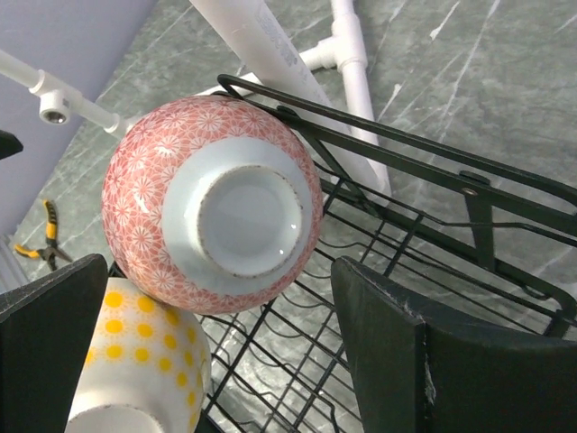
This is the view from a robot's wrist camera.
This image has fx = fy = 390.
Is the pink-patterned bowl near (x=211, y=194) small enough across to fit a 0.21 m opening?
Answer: Yes.
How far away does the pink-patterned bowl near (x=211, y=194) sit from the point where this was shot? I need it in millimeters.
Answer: 155 mm.
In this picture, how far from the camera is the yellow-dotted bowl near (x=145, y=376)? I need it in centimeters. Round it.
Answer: 18 cm.
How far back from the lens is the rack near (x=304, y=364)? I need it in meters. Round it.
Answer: 0.41 m.
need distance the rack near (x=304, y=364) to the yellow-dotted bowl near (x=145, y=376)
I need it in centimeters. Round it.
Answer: 27 cm.
